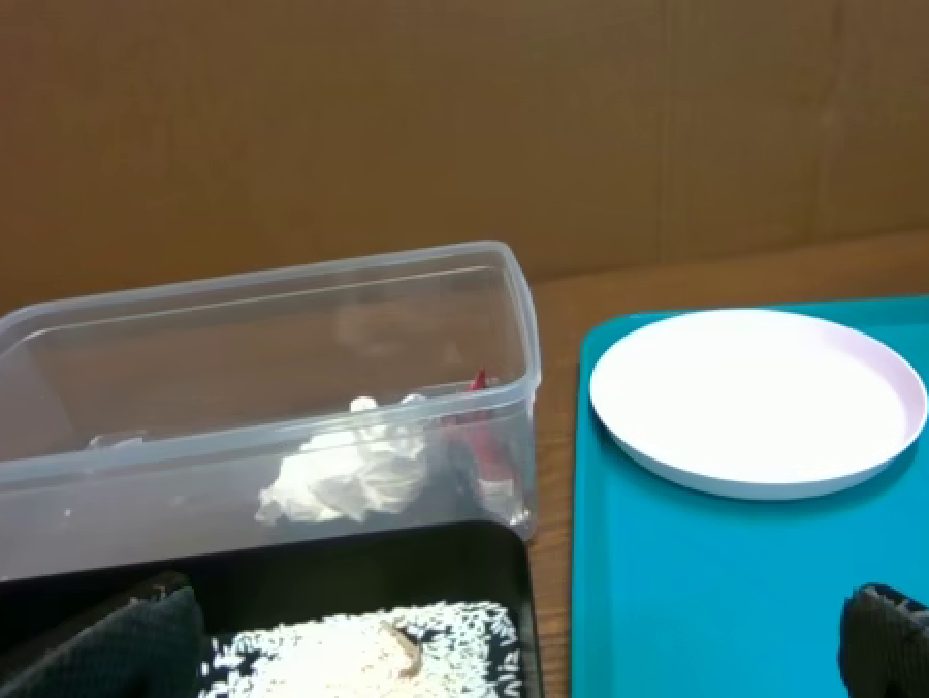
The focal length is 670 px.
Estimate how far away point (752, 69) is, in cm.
53.9
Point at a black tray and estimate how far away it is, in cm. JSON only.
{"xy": [263, 587], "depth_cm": 28.9}
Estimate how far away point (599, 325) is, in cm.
52.4
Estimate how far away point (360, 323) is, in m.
0.434
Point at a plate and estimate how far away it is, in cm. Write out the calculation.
Position in the image: (754, 401)
Edges: (593, 404), (927, 404)
Apparent size = 927 - 593 = 334 px
True size ≈ 18.3 cm
Distance from the camera = focal length * true size / apparent size = 670 * 18.3 / 334 = 36.7 cm
